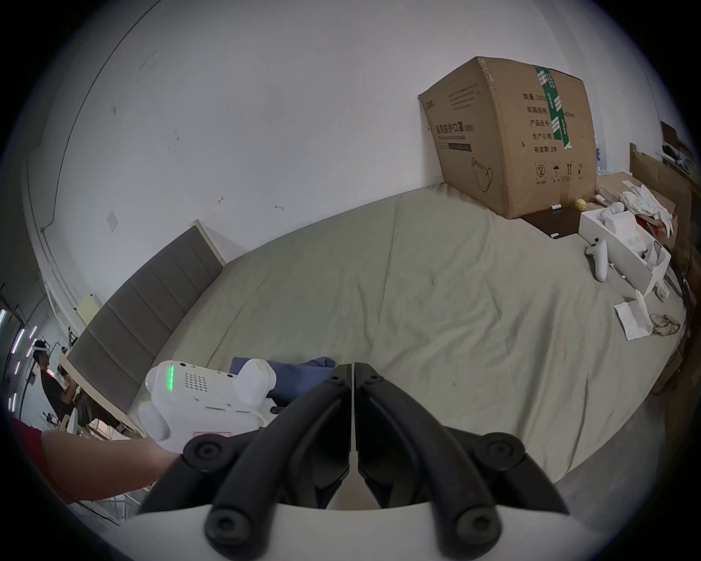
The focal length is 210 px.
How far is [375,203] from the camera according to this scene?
1015mm

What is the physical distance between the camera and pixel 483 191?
0.605 metres

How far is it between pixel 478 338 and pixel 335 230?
0.736m

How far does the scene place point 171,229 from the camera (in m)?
1.145

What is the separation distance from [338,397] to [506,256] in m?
0.496

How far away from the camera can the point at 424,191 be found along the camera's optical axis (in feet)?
3.030

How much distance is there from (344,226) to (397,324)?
0.620 m

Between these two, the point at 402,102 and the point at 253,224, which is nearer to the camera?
the point at 402,102

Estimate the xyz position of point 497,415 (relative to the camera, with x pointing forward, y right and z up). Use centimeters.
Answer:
(18.3, 18.8, -17.2)

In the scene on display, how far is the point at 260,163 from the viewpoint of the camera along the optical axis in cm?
95.0

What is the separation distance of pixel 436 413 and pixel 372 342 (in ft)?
0.551

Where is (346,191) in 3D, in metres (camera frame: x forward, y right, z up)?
(1.052, -0.020, 0.481)

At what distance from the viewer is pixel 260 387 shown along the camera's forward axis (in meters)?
0.189

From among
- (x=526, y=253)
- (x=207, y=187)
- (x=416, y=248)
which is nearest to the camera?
(x=526, y=253)

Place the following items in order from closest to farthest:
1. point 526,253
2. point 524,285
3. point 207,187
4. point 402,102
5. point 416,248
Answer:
1. point 524,285
2. point 526,253
3. point 416,248
4. point 402,102
5. point 207,187

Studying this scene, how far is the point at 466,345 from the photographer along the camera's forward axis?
284 mm

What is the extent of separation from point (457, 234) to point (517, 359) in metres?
0.397

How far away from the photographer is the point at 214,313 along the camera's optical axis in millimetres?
704

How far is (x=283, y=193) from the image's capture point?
105.4cm

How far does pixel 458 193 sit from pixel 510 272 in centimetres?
59.2

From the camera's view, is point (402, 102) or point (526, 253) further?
point (402, 102)

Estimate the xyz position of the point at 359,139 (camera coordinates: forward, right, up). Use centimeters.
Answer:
(88.9, 4.6, 71.3)

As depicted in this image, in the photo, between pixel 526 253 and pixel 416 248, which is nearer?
pixel 526 253
